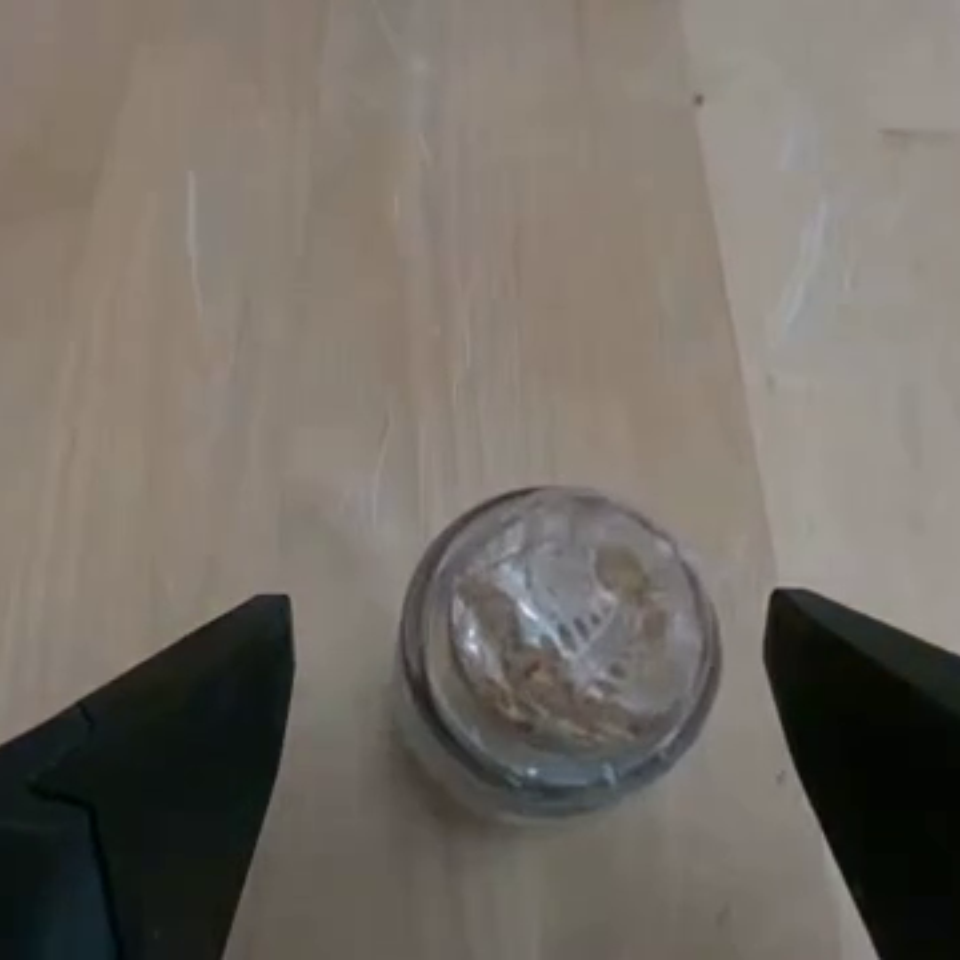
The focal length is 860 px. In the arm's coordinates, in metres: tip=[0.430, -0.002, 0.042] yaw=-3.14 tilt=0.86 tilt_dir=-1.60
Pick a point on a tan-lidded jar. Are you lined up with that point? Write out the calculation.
Tan-lidded jar: at (556, 625)
Spot straight below the gripper: (526, 630)
Offset right in the image ≈ 0.002 m
Offset up in the image ≈ -0.003 m
Image right, in the arm's axes = (cos(yaw), sin(yaw)) = (cos(-3.14), sin(-3.14)) = (-1.000, -0.002)
Image up, in the arm's axes = (-sin(yaw), cos(yaw)) = (0.002, -1.000)
Move = offset right * image right + offset up * image up = 0.002 * (-1.000, -0.002) + (-0.003) * (0.002, -1.000) = (-0.002, 0.003) m
New position = tip + move = (0.430, -0.002) + (-0.002, 0.003) = (0.428, 0.001) m
Distance to move = sqrt((-0.002)^2 + 0.003^2) = 0.004 m
Lined up (within 0.02 m)? 0.004 < 0.02, so yes
